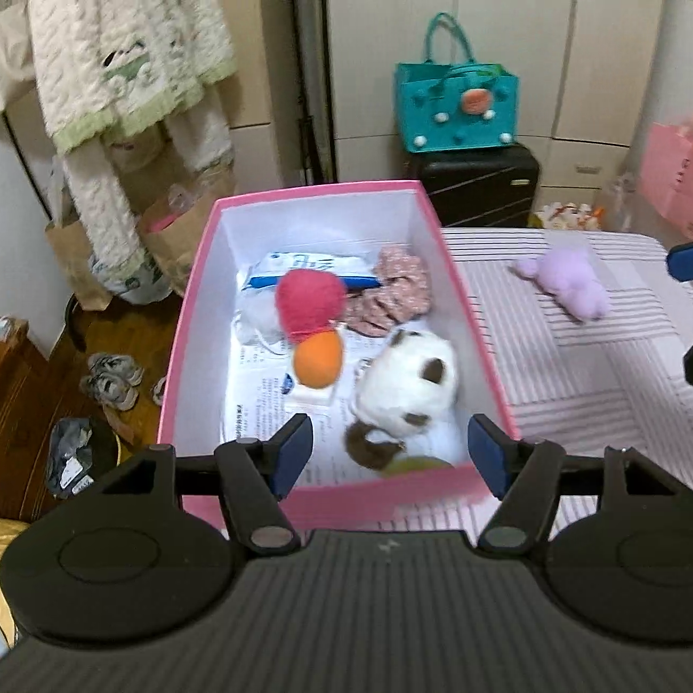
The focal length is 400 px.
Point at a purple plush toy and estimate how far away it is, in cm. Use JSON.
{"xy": [563, 273], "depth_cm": 40.9}
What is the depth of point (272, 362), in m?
0.36
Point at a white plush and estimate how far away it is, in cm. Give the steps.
Position in the image: (392, 388)
Opposite edges: (385, 431), (434, 334)
Span in the image = √((434 − 385)² + (431 − 334)²) = 109 px
True span ≈ 8.1 cm
Depth = focal length × true span / span in the image = 400 × 8.1 / 109 = 29.7 cm
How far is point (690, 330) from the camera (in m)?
0.40
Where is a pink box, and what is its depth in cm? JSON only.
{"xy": [347, 217], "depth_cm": 39.5}
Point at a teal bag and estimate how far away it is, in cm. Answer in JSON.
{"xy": [466, 104], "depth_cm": 80.4}
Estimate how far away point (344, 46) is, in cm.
81.7
